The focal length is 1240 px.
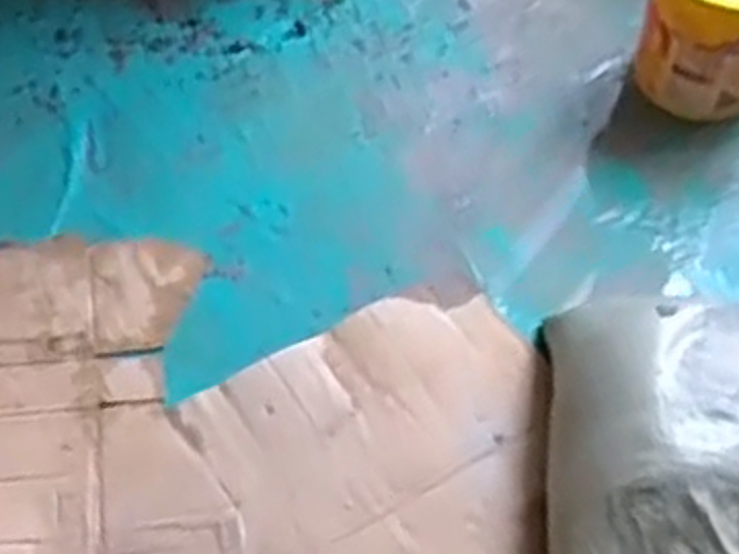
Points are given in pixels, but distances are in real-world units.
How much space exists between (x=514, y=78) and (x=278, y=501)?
0.808 metres

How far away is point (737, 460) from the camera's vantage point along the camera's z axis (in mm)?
1456

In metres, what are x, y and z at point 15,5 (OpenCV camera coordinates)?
(-0.585, -0.450, 2.010)

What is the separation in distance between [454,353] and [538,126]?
1.530 ft

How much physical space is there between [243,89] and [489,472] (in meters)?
0.727

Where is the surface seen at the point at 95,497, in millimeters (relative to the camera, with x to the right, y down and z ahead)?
(-338, 272, 1495)

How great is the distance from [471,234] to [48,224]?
2.031 ft

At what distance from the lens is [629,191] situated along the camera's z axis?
196.7 cm

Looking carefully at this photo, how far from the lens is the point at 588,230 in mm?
1918

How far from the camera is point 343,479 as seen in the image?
61.42 inches

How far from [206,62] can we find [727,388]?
0.935 m

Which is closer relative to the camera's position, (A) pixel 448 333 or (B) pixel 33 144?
(A) pixel 448 333

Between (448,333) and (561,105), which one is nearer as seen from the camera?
(448,333)

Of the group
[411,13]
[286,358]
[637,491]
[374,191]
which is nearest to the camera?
[637,491]

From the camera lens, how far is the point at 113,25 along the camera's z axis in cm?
198.2

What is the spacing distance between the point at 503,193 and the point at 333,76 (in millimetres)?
323

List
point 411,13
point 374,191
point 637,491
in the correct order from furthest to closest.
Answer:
point 411,13 → point 374,191 → point 637,491

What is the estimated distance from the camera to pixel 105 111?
1882 mm

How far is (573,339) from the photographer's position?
1.660 m

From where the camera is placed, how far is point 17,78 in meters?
1.914

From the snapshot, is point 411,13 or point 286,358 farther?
point 411,13

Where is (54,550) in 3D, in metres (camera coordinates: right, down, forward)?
(-0.379, 0.330, 1.452)

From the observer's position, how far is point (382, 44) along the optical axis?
1983 millimetres
